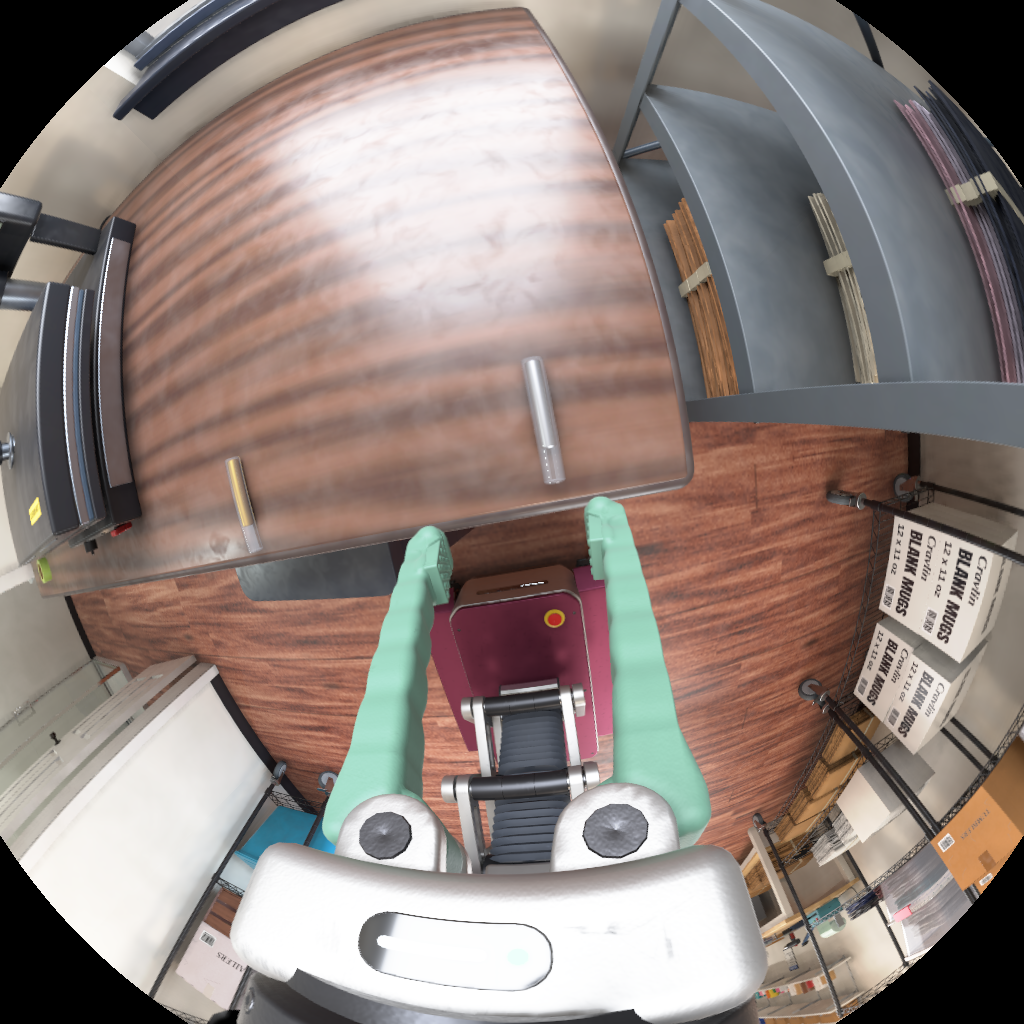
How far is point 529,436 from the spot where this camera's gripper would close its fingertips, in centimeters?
13.9

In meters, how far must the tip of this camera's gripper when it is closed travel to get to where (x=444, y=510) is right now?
0.147

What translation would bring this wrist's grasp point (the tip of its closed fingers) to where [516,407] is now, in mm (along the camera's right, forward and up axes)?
(1, 112, 96)

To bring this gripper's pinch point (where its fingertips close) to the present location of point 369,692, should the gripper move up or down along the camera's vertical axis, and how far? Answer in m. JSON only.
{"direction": "down", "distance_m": 0.032}

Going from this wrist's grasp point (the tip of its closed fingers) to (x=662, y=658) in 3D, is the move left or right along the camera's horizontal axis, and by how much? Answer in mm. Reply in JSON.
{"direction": "right", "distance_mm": 31}

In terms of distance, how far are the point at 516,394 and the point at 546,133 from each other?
11.24 inches

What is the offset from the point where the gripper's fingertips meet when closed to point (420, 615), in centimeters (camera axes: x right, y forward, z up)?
(-3.1, -6.2, -2.1)

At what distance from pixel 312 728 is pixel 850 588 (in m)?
2.500

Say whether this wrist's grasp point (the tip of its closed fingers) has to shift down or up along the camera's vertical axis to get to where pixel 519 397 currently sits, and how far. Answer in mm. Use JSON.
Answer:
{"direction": "up", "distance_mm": 104}

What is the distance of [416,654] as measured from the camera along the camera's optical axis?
93 millimetres

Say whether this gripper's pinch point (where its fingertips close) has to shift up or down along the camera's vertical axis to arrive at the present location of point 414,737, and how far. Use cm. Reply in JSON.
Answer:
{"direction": "down", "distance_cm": 3.8}

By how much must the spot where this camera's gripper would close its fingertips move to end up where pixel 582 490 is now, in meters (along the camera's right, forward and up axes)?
(0.056, 0.125, 0.030)

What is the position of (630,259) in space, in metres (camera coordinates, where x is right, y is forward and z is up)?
(0.102, 0.251, 0.217)

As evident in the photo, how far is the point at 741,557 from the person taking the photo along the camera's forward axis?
1054mm

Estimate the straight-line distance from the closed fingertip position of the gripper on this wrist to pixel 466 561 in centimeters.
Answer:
93.7

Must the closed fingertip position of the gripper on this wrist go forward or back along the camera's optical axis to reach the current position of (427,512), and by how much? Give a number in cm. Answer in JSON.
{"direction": "forward", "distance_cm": 13.5}

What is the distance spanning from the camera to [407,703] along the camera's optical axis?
74 millimetres

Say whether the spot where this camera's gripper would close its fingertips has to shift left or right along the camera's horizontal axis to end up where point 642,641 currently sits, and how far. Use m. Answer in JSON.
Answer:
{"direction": "right", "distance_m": 0.028}

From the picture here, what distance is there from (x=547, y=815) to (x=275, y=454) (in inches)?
27.01

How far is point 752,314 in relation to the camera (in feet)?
0.902
